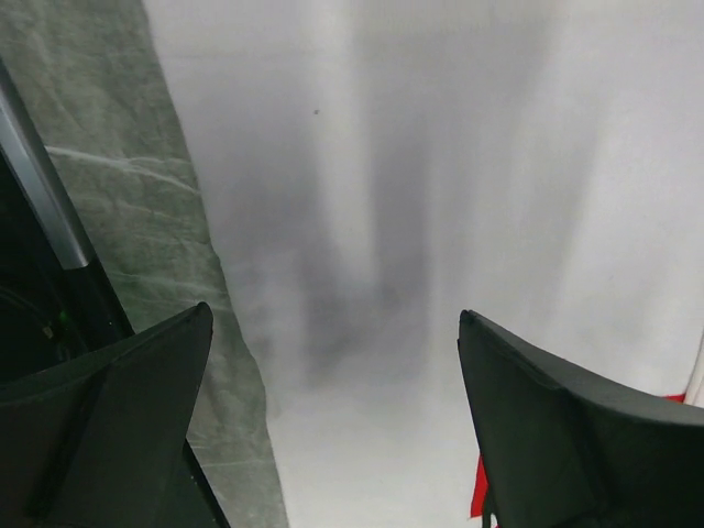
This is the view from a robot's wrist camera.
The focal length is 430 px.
Align with the white cloth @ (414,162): left or right?
Answer:
Right.
how much further does the gripper need to advance to be level with the white cloth
Answer:
2.0 in.
